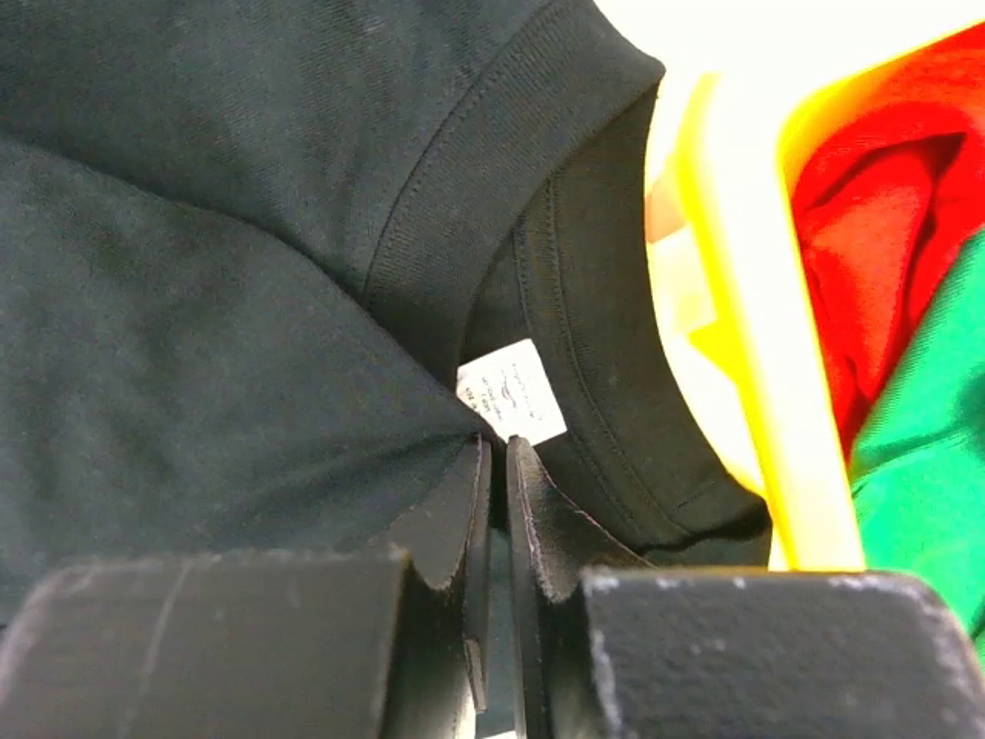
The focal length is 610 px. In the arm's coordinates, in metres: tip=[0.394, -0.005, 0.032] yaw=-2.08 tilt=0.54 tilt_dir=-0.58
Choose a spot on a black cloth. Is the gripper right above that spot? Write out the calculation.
Black cloth: pixel (233, 231)
Spot straight below the gripper: (498, 440)
Gap right in the picture ≈ -0.061 m
Gap up in the picture ≈ 0.053 m
Picture right, in the arm's axes = (cos(yaw), sin(yaw)) = (cos(-2.08), sin(-2.08)) = (-0.487, -0.873)
Picture up, in the arm's axes = (-sin(yaw), cos(yaw)) = (0.873, -0.487)
Move = gap right × picture right + gap up × picture up = -0.061 × (-0.487, -0.873) + 0.053 × (0.873, -0.487) = (0.076, 0.027) m
Goal = tip + move = (0.394, -0.005) + (0.076, 0.027) = (0.470, 0.022) m
Length of the move = √(0.076² + 0.027²) = 0.081 m
Lined up (within 0.02 m)? 0.081 ≥ 0.02, so no
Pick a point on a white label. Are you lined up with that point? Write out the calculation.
White label: pixel (516, 393)
Spot straight below the gripper: (498, 440)
Gap right in the picture ≈ 0.005 m
Gap up in the picture ≈ 0.012 m
Picture right, in the arm's axes = (cos(yaw), sin(yaw)) = (cos(-2.08), sin(-2.08)) = (-0.487, -0.873)
Picture up, in the arm's axes = (-sin(yaw), cos(yaw)) = (0.873, -0.487)
Move = gap right × picture right + gap up × picture up = 0.005 × (-0.487, -0.873) + 0.012 × (0.873, -0.487) = (0.008, -0.010) m
Goal = tip + move = (0.394, -0.005) + (0.008, -0.010) = (0.402, -0.015) m
Length of the move = √(0.008² + (-0.010)²) = 0.013 m
Lined up (within 0.02 m)? 0.013 < 0.02, so yes
